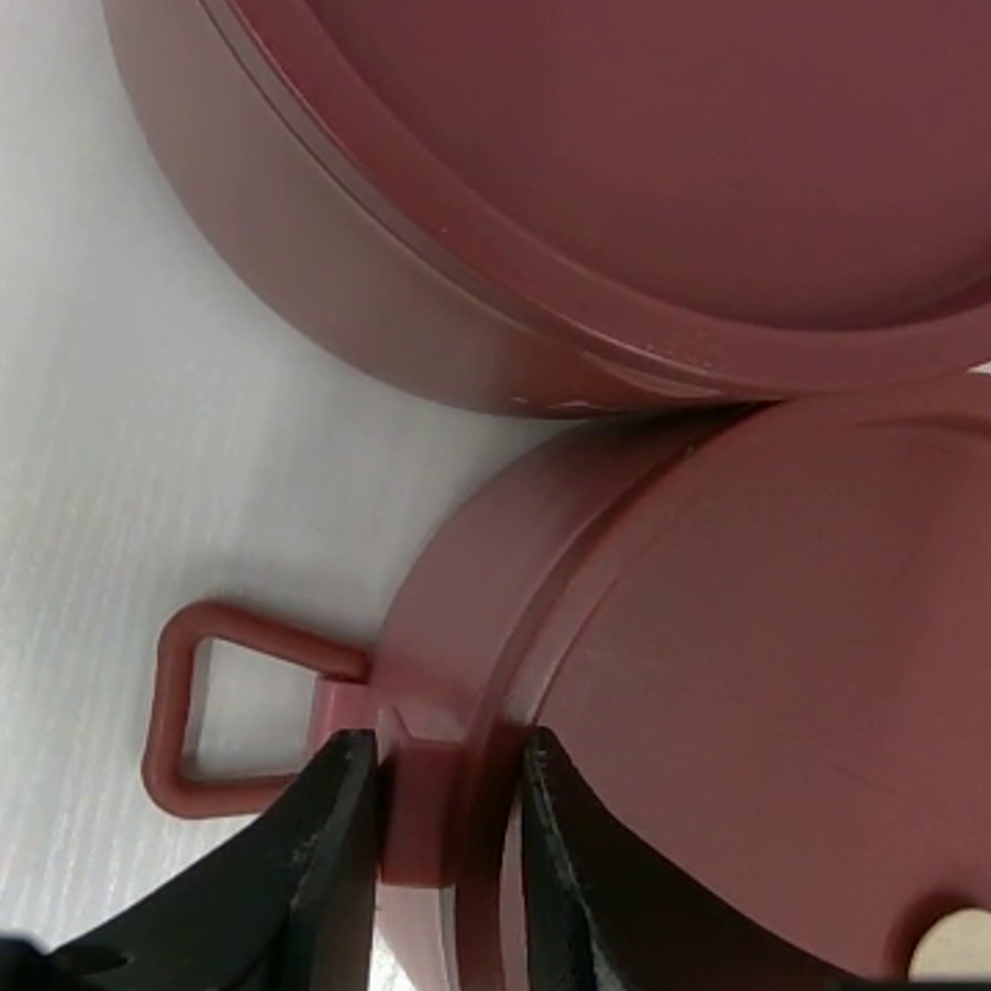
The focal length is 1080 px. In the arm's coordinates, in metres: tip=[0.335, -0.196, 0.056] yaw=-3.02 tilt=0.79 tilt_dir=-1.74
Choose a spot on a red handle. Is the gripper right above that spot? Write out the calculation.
Red handle: at (186, 796)
Spot straight below the gripper: (437, 758)
Gap right in the picture ≈ -0.032 m
Gap up in the picture ≈ -0.015 m
Picture right, in the arm's axes = (cos(yaw), sin(yaw)) = (cos(-3.02), sin(-3.02)) = (-0.993, -0.121)
Picture up, in the arm's axes = (-sin(yaw), cos(yaw)) = (0.121, -0.993)
Move = gap right × picture right + gap up × picture up = -0.032 × (-0.993, -0.121) + (-0.015) × (0.121, -0.993) = (0.030, 0.019) m
Target = tip + move = (0.335, -0.196) + (0.030, 0.019) = (0.365, -0.177) m
Distance to move = √(0.030² + 0.019²) = 0.036 m
Lined up (within 0.02 m)? 0.036 ≥ 0.02, so no
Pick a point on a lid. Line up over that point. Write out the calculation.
Lid: at (752, 175)
Spot straight below the gripper: (437, 758)
Gap right in the picture ≈ 0.028 m
Gap up in the picture ≈ 0.071 m
Picture right, in the arm's axes = (cos(yaw), sin(yaw)) = (cos(-3.02), sin(-3.02)) = (-0.993, -0.121)
Picture up, in the arm's axes = (-sin(yaw), cos(yaw)) = (0.121, -0.993)
Move = gap right × picture right + gap up × picture up = 0.028 × (-0.993, -0.121) + 0.071 × (0.121, -0.993) = (-0.019, -0.074) m
Target = tip + move = (0.335, -0.196) + (-0.019, -0.074) = (0.316, -0.270) m
Distance to move = √((-0.019)² + (-0.074)²) = 0.076 m
Lined up before moving (within 0.02 m)? 0.076 ≥ 0.02, so no
